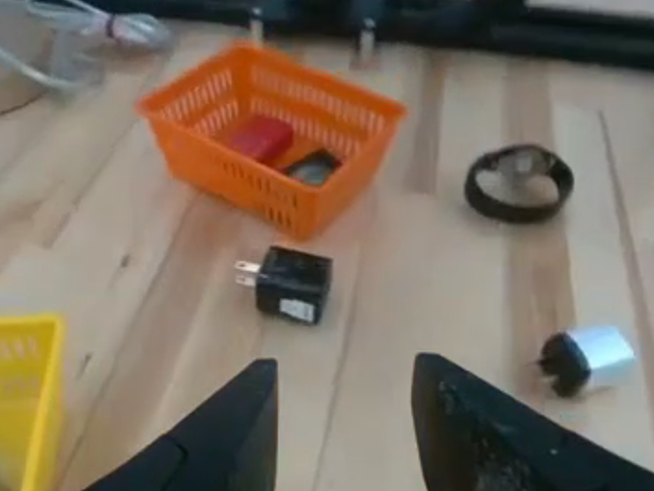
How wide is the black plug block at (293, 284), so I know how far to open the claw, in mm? Looks like 38 millimeters.
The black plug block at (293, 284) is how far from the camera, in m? About 0.334 meters.
